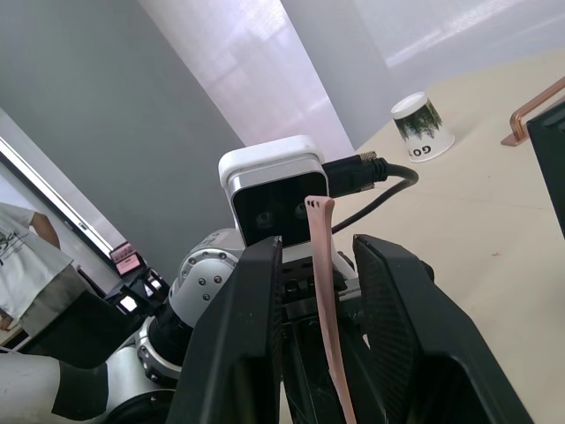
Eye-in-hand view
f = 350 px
Q: Give the range difference of the spot at pixel x=407, y=116 relative to the spot at pixel x=39, y=358. [cm] Just the number.
A: 26.8
Q: How far is the spot at pixel x=402, y=282 from where the picture was taken (cm)? Just the number.
A: 7.0
Q: Say the depth of the spot at pixel x=444, y=299. [cm] Just the number.
A: 6.6
Q: the depth at the spot at pixel x=71, y=394 (cm)? Just the number.
A: 25.9
Q: depth of the spot at pixel x=222, y=268
[cm] Just the number.
A: 24.0
Q: How much distance lies between the spot at pixel x=222, y=268 and the spot at pixel x=407, y=116, point to point (cm)? Just the number.
A: 42.8
Q: The spot at pixel x=29, y=359 — depth (cm)? Just the number.
A: 26.8
Q: How far from the spot at pixel x=29, y=359 is the spot at pixel x=39, y=358 (cm)? Just the number.
A: 0.7
